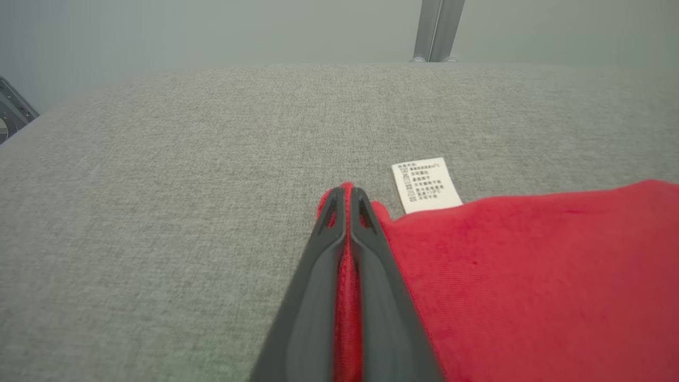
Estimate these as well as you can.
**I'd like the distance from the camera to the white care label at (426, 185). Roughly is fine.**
The white care label at (426, 185) sits about 12 cm away.

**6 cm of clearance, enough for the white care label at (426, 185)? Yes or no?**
Yes

